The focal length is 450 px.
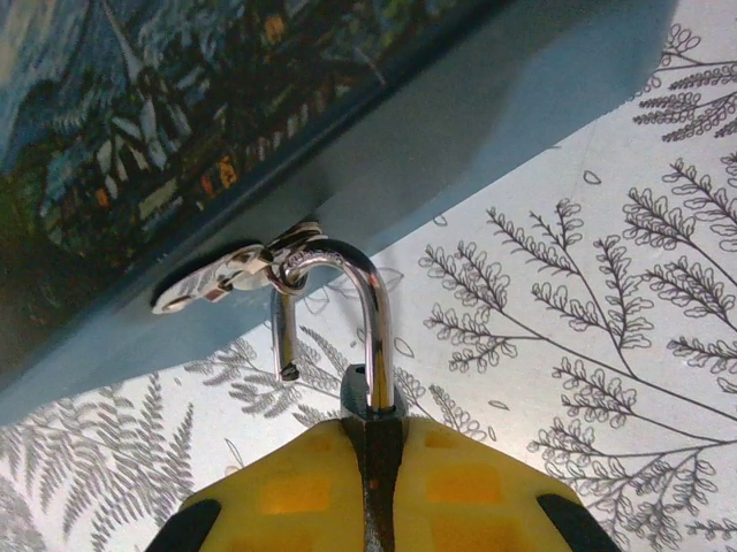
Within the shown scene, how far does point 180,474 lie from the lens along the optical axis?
0.169 metres

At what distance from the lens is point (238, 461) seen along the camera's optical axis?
156mm

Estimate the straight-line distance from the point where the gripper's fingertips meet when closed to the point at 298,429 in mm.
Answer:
58

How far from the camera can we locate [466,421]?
120 mm

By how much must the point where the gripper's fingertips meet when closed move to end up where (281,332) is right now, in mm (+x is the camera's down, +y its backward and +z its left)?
(-23, -9, 22)

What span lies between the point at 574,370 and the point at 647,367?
0.62 inches

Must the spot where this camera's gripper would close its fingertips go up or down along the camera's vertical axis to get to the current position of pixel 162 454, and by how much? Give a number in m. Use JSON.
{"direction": "down", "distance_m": 0.034}

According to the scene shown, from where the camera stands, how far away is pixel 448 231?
0.120 metres

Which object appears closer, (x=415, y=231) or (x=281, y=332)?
(x=281, y=332)

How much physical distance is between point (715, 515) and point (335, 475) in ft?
0.289

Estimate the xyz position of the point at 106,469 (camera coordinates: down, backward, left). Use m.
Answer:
(0.082, -0.188, 0.112)

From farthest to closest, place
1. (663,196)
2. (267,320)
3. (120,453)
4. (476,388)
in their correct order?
(120,453), (267,320), (476,388), (663,196)

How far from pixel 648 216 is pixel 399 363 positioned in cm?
7.2

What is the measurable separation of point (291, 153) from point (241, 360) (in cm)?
10.6

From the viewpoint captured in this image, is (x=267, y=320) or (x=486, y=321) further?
(x=267, y=320)

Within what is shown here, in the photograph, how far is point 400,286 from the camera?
0.416 ft

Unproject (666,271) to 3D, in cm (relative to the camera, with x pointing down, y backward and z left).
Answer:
(-0.1, -9.9, -6.6)

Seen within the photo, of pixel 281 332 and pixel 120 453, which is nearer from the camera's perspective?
pixel 281 332

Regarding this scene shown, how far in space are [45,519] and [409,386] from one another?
0.201 m

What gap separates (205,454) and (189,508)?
0.111 metres

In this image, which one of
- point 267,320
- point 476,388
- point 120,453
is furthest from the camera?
point 120,453

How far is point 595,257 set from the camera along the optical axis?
0.345 feet

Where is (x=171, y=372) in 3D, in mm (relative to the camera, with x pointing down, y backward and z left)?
(36, -168, 76)

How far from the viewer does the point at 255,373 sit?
15.1 centimetres

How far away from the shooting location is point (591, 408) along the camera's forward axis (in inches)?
4.21

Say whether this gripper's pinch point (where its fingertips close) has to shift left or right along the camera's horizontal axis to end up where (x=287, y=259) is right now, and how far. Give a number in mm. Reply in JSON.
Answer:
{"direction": "left", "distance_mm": 17}

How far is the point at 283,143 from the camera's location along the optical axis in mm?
64
